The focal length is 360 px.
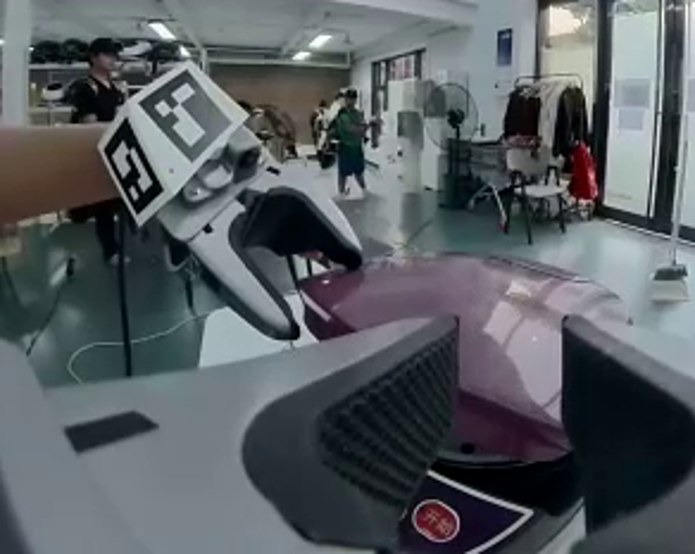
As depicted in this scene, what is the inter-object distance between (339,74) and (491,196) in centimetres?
455.1

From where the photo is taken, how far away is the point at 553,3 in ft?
8.98

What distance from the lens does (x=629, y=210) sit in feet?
9.04

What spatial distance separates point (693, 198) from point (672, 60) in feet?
4.25

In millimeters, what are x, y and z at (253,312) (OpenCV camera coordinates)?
(-62, 24, 266)

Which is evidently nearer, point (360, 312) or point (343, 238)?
point (360, 312)

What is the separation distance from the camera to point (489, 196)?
12.669ft

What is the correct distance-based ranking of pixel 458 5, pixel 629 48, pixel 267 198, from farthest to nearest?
pixel 458 5 > pixel 629 48 > pixel 267 198

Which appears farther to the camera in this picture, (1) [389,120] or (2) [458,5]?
(1) [389,120]

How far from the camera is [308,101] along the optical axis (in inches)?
267.54

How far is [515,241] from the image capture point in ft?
9.89

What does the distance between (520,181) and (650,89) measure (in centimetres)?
155.0

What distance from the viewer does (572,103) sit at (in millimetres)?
2574

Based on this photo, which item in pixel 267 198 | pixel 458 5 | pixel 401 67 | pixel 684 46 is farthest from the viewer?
pixel 401 67

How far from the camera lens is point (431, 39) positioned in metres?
4.89

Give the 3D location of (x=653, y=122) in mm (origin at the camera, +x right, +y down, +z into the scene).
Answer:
(2616, -1226, 2167)

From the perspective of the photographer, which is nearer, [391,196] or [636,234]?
[636,234]

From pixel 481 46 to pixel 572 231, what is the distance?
2.80 meters

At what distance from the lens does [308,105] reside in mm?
6840

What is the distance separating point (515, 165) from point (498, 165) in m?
0.60

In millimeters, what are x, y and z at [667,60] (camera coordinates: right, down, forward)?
(2581, -1699, 1792)

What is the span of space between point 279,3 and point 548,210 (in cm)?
420.2

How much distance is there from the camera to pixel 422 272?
0.28 meters
